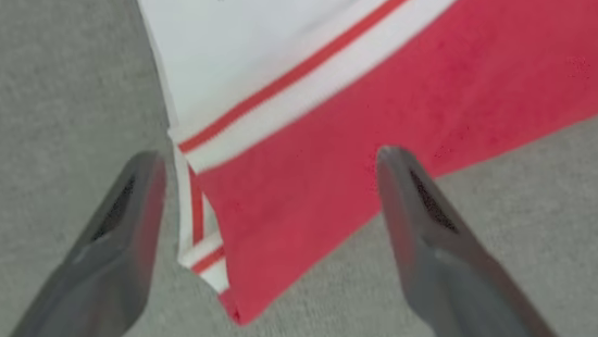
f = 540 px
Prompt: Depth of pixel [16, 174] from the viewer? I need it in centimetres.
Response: 16.5cm

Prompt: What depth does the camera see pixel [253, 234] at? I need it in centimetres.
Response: 18.2cm

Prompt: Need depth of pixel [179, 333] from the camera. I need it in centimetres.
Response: 19.7cm

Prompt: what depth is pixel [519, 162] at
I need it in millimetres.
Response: 191mm

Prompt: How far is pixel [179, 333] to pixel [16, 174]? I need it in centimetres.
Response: 7.9cm

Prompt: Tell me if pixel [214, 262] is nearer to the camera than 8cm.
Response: no

